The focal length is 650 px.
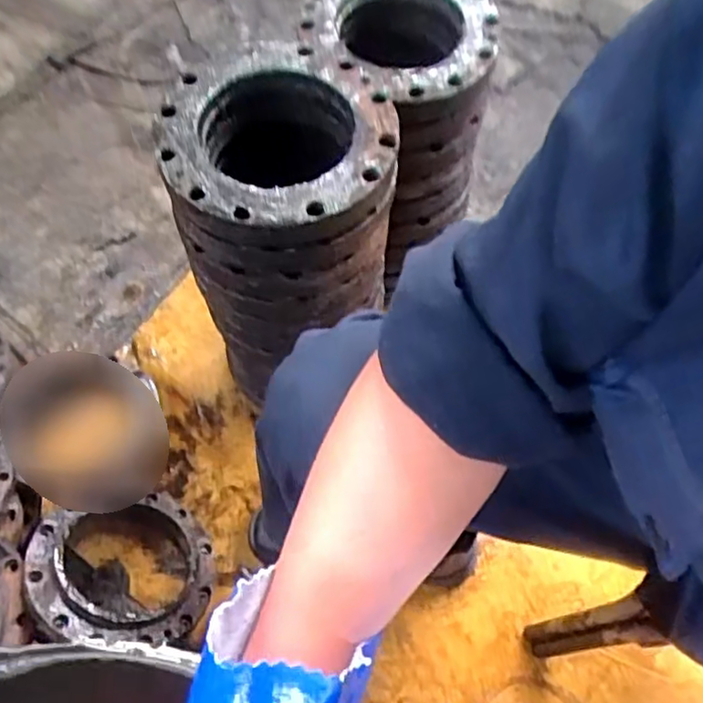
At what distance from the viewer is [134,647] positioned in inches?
14.95

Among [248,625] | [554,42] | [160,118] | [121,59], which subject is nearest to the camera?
[248,625]

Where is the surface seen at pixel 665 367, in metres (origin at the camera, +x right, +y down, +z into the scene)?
(0.113, 0.006, 0.235)

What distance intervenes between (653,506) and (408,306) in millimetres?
129

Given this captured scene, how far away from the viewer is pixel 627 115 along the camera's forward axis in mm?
208

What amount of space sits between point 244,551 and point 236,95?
511 millimetres

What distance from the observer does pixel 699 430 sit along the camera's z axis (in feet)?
0.742

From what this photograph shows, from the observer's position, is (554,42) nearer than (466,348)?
No

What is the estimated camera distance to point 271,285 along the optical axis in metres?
0.580

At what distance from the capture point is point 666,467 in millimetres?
244

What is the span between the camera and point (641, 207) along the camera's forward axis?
209mm

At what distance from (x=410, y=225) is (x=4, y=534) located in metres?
0.575

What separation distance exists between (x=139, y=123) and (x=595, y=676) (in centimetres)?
114.1

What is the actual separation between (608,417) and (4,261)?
1002 mm

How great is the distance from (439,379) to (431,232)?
1.786 feet

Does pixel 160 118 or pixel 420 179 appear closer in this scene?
pixel 160 118

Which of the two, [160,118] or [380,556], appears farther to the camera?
[160,118]

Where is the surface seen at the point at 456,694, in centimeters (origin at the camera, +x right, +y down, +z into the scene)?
(11.6, 37.7, 71.9)

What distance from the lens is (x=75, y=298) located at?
3.227 feet

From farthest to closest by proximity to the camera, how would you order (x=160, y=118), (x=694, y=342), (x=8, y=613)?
(x=8, y=613) > (x=160, y=118) > (x=694, y=342)

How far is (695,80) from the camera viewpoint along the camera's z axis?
18.8 centimetres

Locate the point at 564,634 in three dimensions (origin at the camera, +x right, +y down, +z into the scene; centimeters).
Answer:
(21.4, 28.3, 65.6)

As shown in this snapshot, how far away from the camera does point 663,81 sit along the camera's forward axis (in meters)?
0.196
